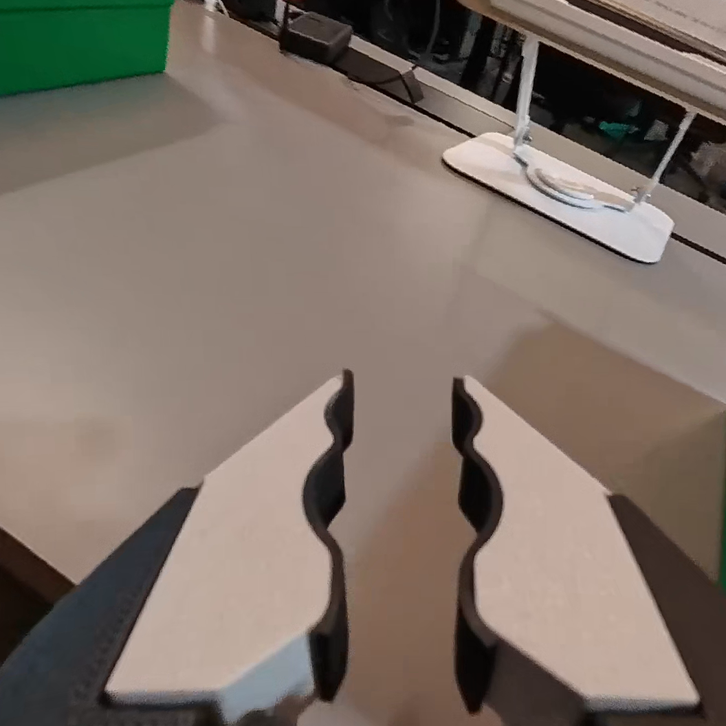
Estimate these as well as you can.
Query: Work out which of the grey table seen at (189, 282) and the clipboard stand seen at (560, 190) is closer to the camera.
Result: The grey table is closer.
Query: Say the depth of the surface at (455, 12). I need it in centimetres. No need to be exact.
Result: I'd estimate 203 centimetres.
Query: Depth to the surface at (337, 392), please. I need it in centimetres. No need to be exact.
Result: Estimated at 12 centimetres.
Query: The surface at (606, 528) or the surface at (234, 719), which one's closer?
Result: It's the surface at (234, 719).
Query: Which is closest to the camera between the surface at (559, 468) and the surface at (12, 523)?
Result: Going with the surface at (559, 468).
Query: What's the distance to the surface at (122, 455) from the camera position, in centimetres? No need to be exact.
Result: 22 centimetres from the camera.
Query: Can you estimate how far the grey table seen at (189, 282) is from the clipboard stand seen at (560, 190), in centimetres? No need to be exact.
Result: I'd say 39 centimetres.
